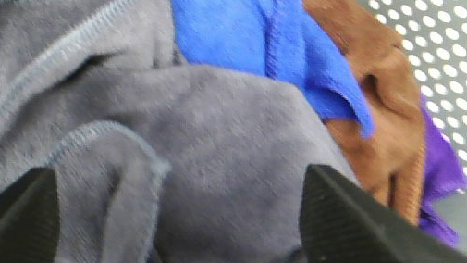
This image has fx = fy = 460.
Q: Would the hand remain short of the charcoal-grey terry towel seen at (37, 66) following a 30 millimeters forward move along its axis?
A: Yes.
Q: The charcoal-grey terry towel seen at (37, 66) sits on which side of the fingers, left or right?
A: left
